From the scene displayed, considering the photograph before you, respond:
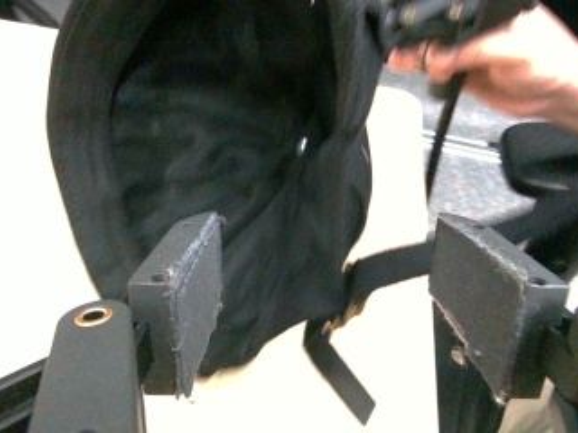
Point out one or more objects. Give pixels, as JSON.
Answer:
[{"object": "strap", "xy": [389, 264]}]

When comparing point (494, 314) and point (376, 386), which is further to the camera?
point (376, 386)

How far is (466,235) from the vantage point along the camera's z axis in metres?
0.083

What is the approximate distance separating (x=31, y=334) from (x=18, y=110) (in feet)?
0.696

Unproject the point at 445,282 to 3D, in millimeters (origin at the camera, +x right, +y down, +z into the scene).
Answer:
(37, 16, 92)

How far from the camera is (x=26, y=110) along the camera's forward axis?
340 mm

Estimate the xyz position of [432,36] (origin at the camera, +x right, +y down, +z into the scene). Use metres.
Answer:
(0.086, -0.108, 0.233)

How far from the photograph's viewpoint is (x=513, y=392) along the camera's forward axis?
0.071m

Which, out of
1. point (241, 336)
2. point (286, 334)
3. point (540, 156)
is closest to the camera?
point (241, 336)

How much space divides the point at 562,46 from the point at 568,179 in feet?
0.387

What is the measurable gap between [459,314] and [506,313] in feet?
0.056

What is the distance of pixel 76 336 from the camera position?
5.7 centimetres

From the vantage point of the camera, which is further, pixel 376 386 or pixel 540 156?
pixel 540 156

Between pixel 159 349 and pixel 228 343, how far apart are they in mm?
158

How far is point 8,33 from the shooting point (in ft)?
1.311

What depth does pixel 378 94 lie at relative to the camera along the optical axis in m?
0.393

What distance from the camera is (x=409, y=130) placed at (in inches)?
14.34

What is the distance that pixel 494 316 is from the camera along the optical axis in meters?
0.074
